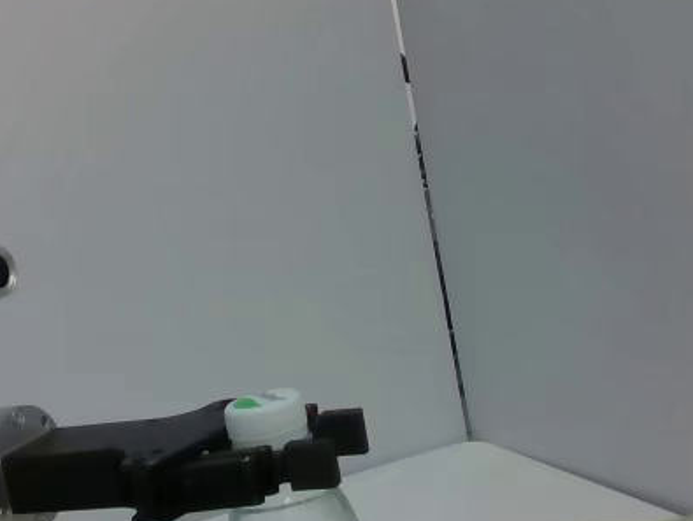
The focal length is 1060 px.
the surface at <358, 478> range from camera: 908 millimetres
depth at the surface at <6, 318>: 819 millimetres
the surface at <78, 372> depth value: 841 millimetres
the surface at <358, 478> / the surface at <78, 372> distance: 253 millimetres
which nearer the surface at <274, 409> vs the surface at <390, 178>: the surface at <274, 409>
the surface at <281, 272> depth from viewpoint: 895 millimetres
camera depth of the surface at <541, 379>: 843 millimetres
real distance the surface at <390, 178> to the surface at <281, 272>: 127 millimetres
